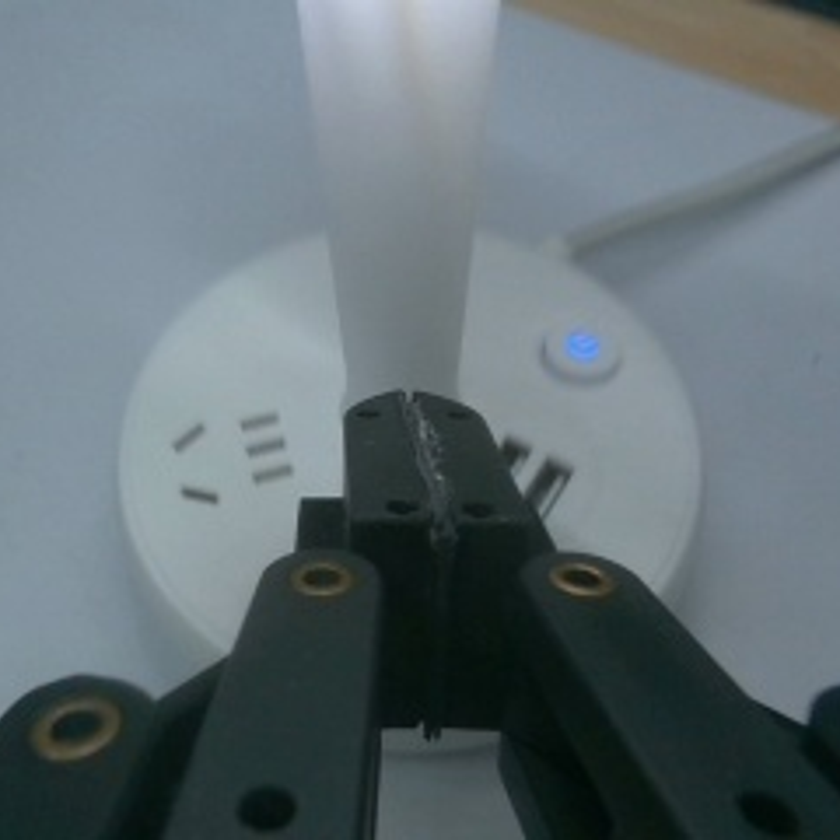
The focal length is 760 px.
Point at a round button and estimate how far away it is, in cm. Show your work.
Pixel: (582, 348)
Edge pixels: (544, 351), (617, 351)
Apparent size = 617 − 544 = 73 px
True size ≈ 1.5 cm
Depth = focal length × true size / apparent size = 760 × 1.5 / 73 = 15.6 cm
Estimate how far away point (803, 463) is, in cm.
17.3
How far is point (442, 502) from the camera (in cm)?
7.9
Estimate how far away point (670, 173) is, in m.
0.234
